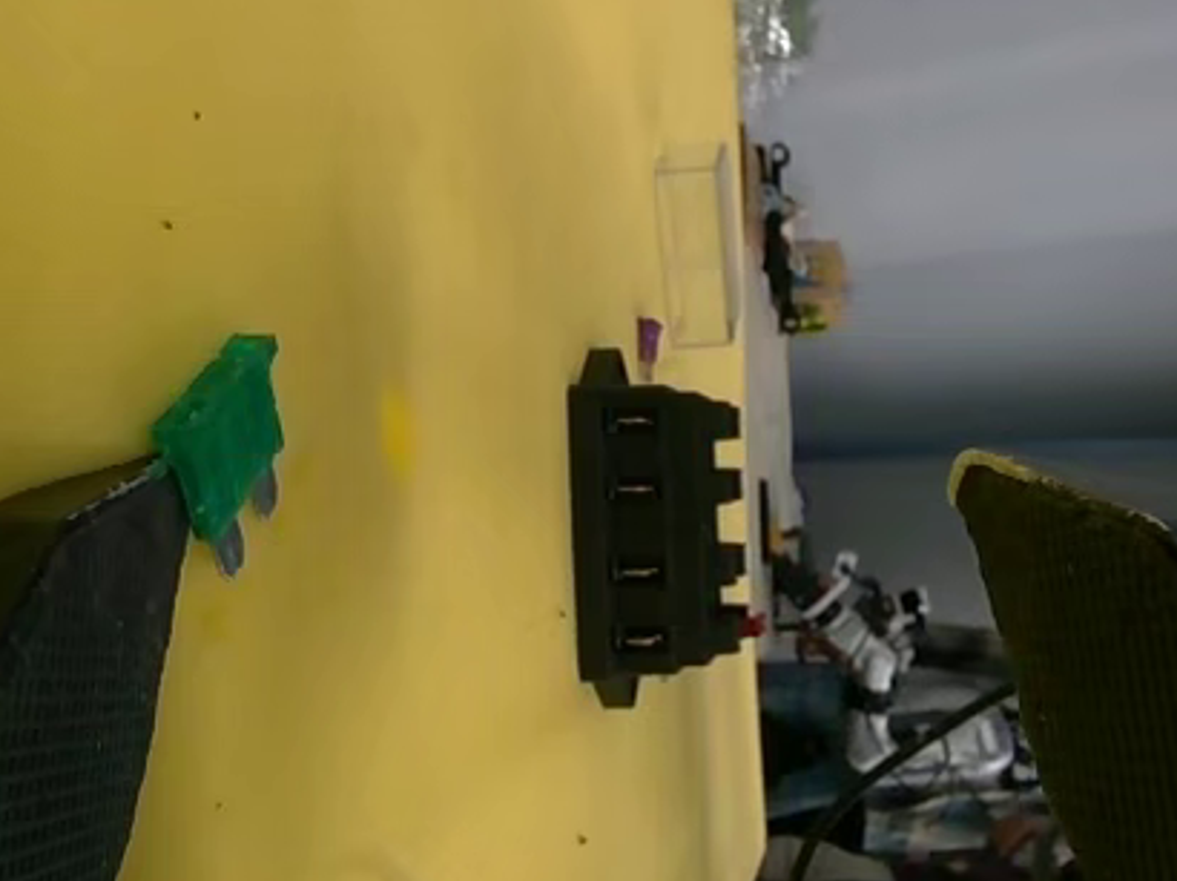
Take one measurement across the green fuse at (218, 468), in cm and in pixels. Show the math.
Real size ≈ 1.9 cm
Edge pixels: (218, 360), (218, 558)
Size in pixels = 558 - 360 = 198 px
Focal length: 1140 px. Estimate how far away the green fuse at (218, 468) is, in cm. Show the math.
Distance from the camera = focal length × real size / size in pixels = 1140 × 1.9 / 198 = 10.9 cm
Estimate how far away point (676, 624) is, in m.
0.243
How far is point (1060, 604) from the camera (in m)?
0.084
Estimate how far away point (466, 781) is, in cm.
16.9
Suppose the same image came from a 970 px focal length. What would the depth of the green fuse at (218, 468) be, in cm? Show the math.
Distance from the camera = focal length × real size / size in pixels = 970 × 1.9 / 198 = 9.3 cm
